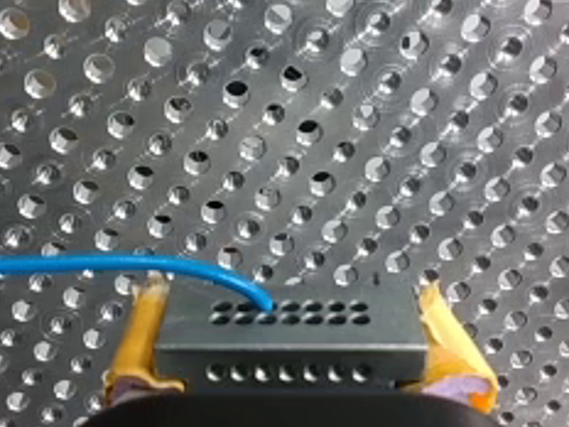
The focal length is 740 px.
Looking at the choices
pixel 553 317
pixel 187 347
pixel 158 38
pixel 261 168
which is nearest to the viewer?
pixel 187 347

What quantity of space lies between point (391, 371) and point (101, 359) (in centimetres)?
20.2

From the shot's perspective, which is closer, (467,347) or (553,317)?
(467,347)

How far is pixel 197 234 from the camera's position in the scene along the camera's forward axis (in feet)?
0.879

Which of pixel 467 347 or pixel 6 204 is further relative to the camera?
pixel 6 204

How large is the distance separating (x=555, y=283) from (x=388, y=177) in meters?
0.083

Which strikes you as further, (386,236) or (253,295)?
(386,236)

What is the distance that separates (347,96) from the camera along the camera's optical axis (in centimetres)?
24.7

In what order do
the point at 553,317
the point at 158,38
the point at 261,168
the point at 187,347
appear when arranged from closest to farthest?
the point at 187,347 < the point at 158,38 < the point at 261,168 < the point at 553,317

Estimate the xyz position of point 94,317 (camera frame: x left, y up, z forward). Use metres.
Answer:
(0.073, -0.040, 0.281)

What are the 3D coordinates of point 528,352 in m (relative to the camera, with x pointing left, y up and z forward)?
(-0.099, -0.056, 0.303)

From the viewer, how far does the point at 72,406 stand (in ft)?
0.987

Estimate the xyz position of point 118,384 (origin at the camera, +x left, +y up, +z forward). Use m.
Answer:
(0.026, -0.026, 0.114)

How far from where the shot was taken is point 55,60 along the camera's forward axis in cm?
23.5

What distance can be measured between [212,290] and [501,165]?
166 mm

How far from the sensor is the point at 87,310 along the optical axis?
0.918ft

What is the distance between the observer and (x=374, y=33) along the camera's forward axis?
237mm

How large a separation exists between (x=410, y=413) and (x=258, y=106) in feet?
0.584

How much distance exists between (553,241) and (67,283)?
0.182 meters

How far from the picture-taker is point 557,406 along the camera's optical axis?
0.320 metres

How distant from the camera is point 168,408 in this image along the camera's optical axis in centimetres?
8.1

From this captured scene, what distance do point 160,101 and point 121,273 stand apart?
0.069 meters

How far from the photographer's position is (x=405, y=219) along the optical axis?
0.888 feet
